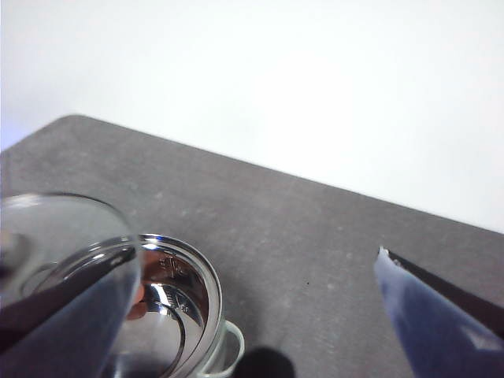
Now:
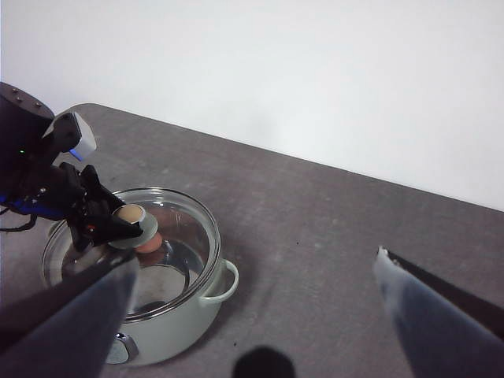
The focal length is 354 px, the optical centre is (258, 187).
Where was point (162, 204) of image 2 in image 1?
[154, 249]
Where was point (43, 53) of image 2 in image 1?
[26, 60]
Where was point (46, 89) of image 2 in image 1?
[30, 98]
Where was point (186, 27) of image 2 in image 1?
[182, 35]
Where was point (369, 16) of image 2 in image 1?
[392, 27]
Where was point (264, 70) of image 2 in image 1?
[270, 84]
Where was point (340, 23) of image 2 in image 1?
[358, 34]
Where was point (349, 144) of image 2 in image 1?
[362, 166]
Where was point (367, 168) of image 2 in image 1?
[382, 191]
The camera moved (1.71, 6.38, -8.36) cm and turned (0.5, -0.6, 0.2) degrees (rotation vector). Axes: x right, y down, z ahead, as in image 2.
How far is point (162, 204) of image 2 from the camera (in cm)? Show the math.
In image 1: (154, 249)
Lens distortion: small
With the camera's turn undone = (154, 249) rotated by (-0.5, 0.6, -0.2) degrees = (158, 252)
Shift in y = 252 − 204 = 48 px
Pixels from centre = 252 − 187 = 65 px
Depth = (focal length × move down − pixels from centre × move ahead) ÷ shift = (354 × 6.38 − 65 × (-8.36)) ÷ 48 = (2258.52 − (-543.4)) ÷ 48 = 2801.92 ÷ 48 = 58.4 cm
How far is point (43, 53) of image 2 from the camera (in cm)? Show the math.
In image 1: (26, 60)
Lens distortion: small
With the camera's turn undone = (26, 60) rotated by (-0.5, 0.6, -0.2) degrees = (32, 65)
Shift in y = 65 − 53 = 12 px
Pixels from centre = 65 − 187 = -122 px
Depth = (focal length × move down − pixels from centre × move ahead) ÷ shift = (354 × 6.38 − (-122) × (-8.36)) ÷ 12 = (2258.52 − 1019.92) ÷ 12 = 1238.6 ÷ 12 = 103.2 cm
